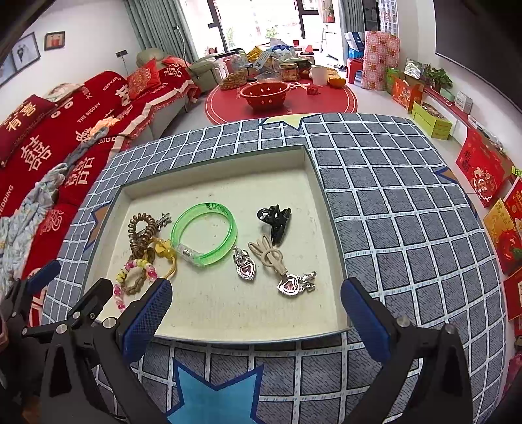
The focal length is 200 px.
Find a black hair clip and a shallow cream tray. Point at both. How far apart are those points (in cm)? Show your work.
Black hair clip: pixel (272, 217), depth ≈ 19.2 cm
Shallow cream tray: pixel (216, 307), depth ≈ 17.1 cm
Difference across the image ≈ 9.8 cm
Depth difference = 19.2 - 17.1 = 2.1 cm
Straight-line distance = √(difference across the image² + depth difference²) = √(9.8² + 2.1²) = 10.0 cm
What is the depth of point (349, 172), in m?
0.238
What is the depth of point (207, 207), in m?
0.229
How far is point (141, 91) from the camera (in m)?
1.432
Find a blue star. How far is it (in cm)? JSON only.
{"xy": [238, 392], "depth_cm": 12.4}
